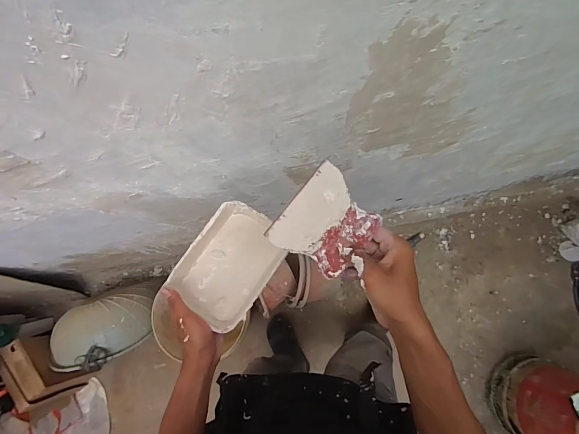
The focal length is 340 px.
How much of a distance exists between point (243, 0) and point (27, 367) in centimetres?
138.2

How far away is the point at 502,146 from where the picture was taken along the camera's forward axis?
833mm

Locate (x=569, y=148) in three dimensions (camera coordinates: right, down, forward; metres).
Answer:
(0.802, -0.196, 0.980)

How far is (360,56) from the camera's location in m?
0.392

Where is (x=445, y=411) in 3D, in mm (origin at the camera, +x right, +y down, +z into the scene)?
(164, 205, 360)

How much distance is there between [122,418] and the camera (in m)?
1.447

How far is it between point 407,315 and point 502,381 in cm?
136.8

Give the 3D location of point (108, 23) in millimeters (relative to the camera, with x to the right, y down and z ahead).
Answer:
(-150, -161, 284)

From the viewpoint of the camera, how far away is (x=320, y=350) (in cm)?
152.2

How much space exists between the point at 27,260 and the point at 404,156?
3.606 ft

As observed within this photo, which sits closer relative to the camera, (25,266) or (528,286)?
(25,266)

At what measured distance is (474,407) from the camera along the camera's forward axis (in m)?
1.460

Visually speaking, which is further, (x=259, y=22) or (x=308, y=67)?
(x=308, y=67)

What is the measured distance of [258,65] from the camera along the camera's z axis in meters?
0.372

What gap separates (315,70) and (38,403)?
4.620ft

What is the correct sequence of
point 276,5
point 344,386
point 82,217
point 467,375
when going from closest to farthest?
point 276,5 < point 344,386 < point 82,217 < point 467,375

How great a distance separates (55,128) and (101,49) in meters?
0.162

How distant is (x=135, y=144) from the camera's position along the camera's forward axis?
0.488 metres

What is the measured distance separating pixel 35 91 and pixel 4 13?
104 millimetres

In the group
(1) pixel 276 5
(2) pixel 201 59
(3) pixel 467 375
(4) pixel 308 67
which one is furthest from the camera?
(3) pixel 467 375

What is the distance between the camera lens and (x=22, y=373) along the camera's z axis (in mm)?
1132

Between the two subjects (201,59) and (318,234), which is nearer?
(201,59)

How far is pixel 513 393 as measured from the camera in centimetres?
129.5
